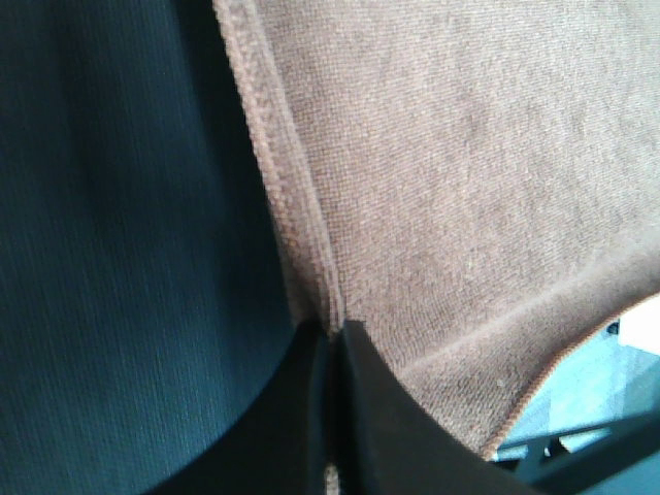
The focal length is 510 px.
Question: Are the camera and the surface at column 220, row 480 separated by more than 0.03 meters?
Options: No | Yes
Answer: Yes

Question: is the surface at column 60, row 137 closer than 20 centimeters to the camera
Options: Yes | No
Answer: Yes

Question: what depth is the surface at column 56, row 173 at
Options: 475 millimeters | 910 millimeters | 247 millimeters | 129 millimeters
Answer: 129 millimeters

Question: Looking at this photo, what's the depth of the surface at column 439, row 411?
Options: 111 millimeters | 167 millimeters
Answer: 167 millimeters

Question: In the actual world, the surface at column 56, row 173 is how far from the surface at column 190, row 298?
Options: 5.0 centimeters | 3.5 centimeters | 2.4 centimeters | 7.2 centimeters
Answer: 5.0 centimeters

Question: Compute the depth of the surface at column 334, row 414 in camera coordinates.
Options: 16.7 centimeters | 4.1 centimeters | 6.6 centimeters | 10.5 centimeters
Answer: 10.5 centimeters

